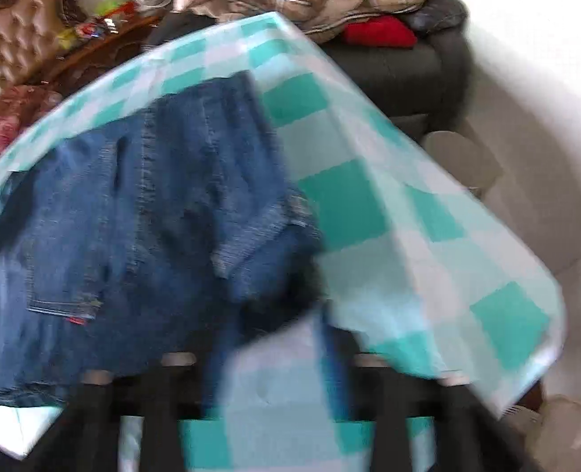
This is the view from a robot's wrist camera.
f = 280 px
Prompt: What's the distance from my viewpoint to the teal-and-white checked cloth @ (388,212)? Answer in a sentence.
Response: Its depth is about 152 mm.

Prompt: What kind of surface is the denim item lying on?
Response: A teal-and-white checked cloth

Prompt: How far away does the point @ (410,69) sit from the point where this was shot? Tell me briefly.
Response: 550 mm or so.

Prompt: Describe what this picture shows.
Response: A dark blue denim garment lies on a teal-and-white checked cloth, with blurry dark gripper fingers at the bottom edge and dark furniture with fabric on it in the background.

